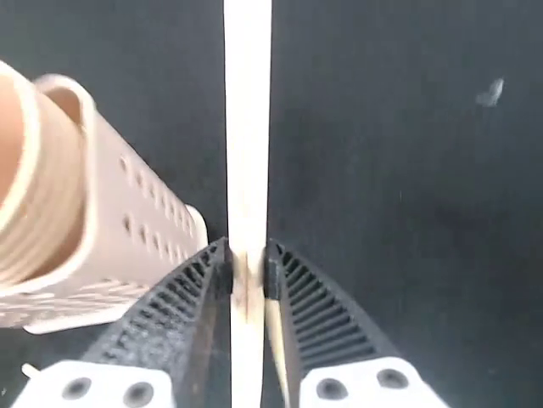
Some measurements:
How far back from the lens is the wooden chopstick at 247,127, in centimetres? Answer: 10.9 centimetres
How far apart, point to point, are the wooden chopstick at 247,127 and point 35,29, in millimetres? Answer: 380 millimetres
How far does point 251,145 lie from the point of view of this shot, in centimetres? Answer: 11.1 centimetres
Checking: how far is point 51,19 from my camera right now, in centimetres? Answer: 38.0 centimetres
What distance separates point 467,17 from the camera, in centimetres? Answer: 30.8 centimetres
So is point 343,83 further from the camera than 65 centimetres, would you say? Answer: no
